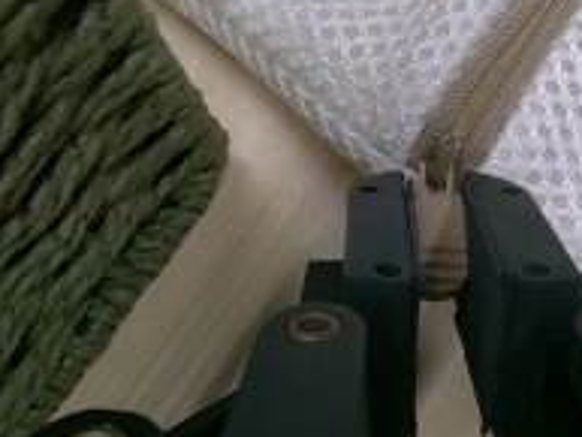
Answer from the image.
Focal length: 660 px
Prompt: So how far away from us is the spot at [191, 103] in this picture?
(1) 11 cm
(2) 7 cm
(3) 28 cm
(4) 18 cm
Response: (1) 11 cm

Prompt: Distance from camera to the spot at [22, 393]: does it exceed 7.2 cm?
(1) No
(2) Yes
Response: (2) Yes

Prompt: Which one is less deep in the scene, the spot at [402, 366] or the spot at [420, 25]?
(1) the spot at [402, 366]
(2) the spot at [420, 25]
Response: (1) the spot at [402, 366]

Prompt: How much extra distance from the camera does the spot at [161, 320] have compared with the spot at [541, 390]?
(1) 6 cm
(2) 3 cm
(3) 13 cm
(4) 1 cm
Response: (1) 6 cm

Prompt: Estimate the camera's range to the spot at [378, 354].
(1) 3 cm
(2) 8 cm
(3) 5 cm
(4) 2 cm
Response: (2) 8 cm

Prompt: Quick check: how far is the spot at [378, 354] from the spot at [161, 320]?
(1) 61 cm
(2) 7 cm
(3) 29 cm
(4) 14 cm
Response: (2) 7 cm

